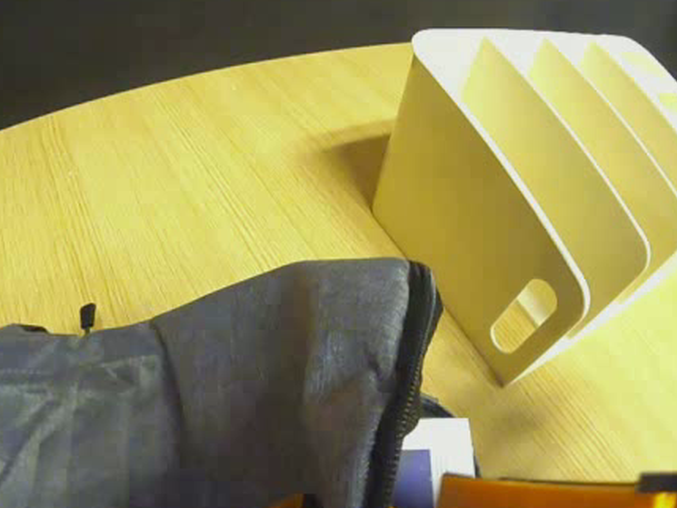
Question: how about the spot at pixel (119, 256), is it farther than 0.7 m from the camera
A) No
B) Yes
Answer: A

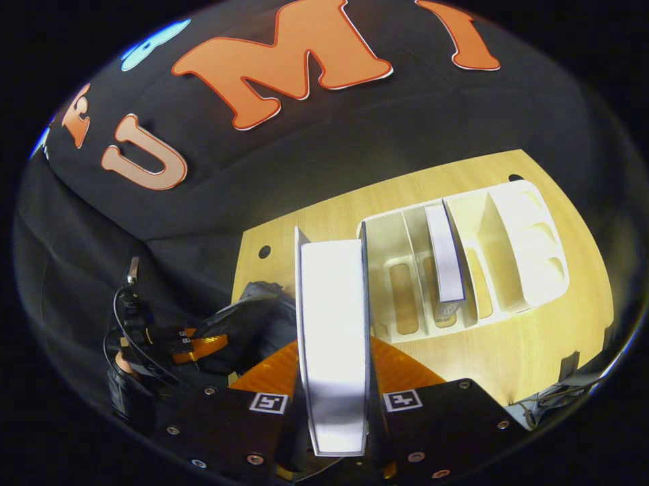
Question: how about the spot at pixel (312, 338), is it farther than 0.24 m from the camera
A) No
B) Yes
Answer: A

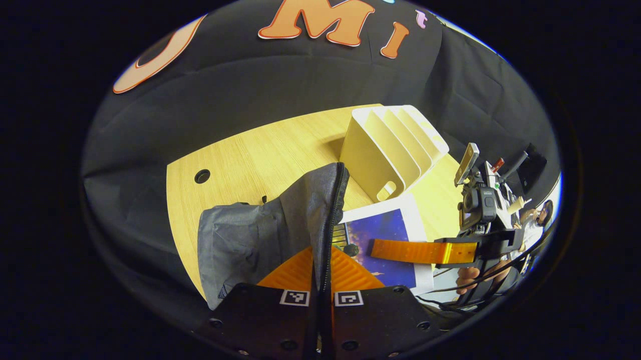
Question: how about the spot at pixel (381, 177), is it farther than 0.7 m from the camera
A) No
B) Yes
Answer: A

